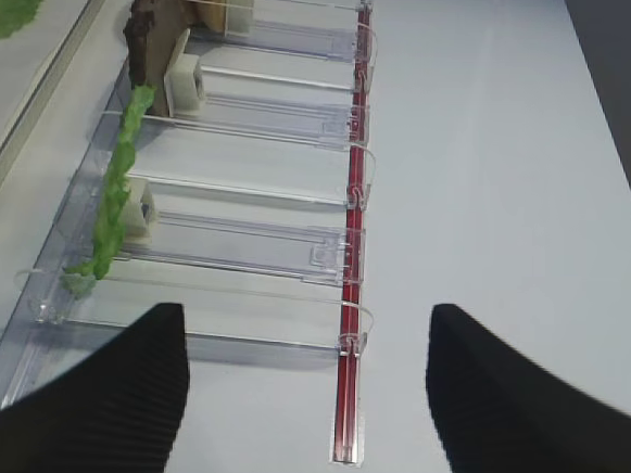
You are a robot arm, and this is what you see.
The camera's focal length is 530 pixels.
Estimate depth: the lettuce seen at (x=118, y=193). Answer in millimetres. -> Depth: 225 mm.
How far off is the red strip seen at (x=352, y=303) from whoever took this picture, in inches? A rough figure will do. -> The red strip seen at (x=352, y=303) sits about 12 in away.
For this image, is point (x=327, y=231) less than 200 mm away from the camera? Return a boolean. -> False
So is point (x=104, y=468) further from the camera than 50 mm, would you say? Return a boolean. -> True
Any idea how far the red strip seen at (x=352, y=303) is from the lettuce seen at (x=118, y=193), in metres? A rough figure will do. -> Roughly 0.15 m in a straight line.
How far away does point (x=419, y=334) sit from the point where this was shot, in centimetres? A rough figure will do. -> I'd estimate 31 cm.
